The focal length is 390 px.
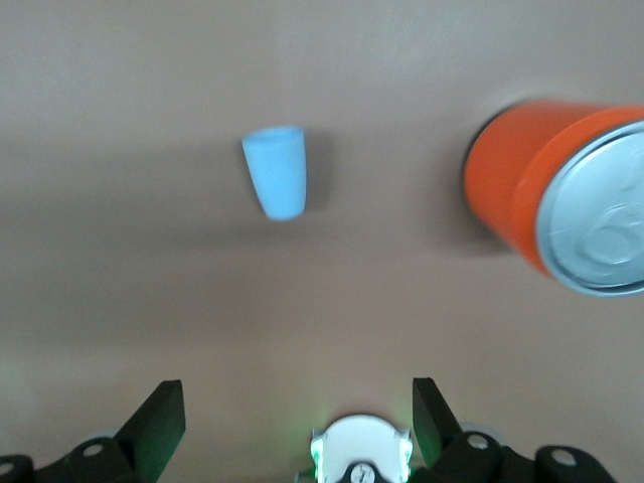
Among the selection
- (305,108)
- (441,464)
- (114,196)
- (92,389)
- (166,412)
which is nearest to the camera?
(441,464)

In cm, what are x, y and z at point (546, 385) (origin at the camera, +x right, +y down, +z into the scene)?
(38.3, 24.6, 66.4)

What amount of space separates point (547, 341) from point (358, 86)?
502mm

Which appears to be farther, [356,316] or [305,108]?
[356,316]

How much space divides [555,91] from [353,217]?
1.001 feet

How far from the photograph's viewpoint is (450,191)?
0.544 metres

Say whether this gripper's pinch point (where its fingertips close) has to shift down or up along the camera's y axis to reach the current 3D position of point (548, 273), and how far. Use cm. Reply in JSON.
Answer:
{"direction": "up", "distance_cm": 3.0}

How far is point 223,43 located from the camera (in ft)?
1.592

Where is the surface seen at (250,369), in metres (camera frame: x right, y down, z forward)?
(-0.130, 0.222, 0.680)

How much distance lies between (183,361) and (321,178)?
1.337 feet

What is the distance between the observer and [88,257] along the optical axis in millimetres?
609

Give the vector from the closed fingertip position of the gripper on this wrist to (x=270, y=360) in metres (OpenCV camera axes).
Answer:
(-0.083, 0.143, 0.507)

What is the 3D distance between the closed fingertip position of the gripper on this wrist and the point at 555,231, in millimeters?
305

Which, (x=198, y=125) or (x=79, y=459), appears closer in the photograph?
(x=79, y=459)

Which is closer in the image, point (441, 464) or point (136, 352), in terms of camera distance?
point (441, 464)

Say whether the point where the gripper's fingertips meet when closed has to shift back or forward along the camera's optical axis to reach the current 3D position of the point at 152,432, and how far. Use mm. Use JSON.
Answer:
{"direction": "back", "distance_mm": 41}

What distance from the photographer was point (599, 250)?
363mm

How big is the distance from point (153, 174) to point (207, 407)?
436 mm

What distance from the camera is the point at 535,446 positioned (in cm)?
71.8

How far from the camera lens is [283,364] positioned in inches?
26.50

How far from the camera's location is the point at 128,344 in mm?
671

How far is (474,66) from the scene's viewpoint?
0.482 m

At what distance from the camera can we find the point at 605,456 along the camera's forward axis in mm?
719

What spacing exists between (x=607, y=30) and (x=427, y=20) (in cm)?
21.4

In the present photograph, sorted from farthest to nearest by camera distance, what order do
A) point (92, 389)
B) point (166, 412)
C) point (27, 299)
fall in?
point (92, 389) > point (27, 299) > point (166, 412)

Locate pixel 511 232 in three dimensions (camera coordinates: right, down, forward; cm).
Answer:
(19.9, -1.1, 41.3)

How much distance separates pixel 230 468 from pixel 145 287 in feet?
1.401
